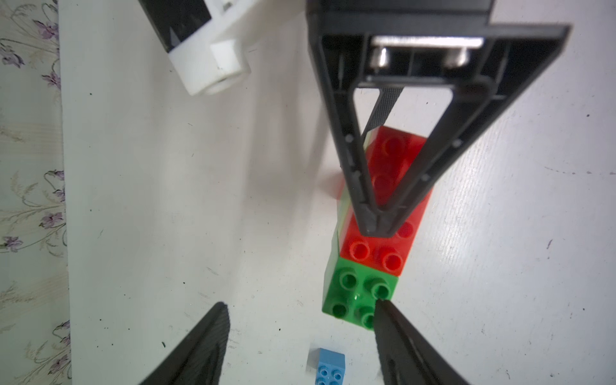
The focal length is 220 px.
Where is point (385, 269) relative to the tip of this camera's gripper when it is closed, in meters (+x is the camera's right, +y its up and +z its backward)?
(0.039, 0.014, -0.010)

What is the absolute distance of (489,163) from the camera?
21.5 centimetres

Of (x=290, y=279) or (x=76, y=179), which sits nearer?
(x=290, y=279)

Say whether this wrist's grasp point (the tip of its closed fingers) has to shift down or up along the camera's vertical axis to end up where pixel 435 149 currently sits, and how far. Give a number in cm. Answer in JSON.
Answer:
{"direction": "up", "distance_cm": 6.3}

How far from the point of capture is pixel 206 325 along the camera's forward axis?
79mm

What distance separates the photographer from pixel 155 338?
31.2 centimetres

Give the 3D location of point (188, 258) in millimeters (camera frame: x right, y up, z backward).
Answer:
(-152, -85, -284)

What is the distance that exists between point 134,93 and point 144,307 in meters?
0.271

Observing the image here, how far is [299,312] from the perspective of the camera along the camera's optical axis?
0.271 m

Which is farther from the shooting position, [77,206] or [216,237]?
[77,206]

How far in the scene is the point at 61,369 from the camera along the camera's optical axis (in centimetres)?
35.2

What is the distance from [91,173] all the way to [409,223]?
383 mm

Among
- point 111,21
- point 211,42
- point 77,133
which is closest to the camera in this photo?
point 211,42

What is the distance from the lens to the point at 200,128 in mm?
254

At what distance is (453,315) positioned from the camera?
242 mm

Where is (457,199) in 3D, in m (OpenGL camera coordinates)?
(0.158, -0.009, -0.224)

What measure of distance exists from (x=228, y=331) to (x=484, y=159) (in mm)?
259

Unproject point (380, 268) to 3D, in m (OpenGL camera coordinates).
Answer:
(0.037, -0.036, -0.106)

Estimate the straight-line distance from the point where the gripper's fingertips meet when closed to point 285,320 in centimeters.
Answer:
21.0

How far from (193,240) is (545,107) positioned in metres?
0.397

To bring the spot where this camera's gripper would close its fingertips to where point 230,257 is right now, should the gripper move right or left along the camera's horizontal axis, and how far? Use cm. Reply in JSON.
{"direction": "left", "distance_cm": 9.4}

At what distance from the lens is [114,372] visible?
335 millimetres

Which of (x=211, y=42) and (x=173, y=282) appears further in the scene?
(x=173, y=282)

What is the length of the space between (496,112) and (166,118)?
302 mm

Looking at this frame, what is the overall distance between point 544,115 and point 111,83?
468mm

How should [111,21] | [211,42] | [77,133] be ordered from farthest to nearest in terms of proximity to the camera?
1. [77,133]
2. [111,21]
3. [211,42]

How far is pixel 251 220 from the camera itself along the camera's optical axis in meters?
0.262
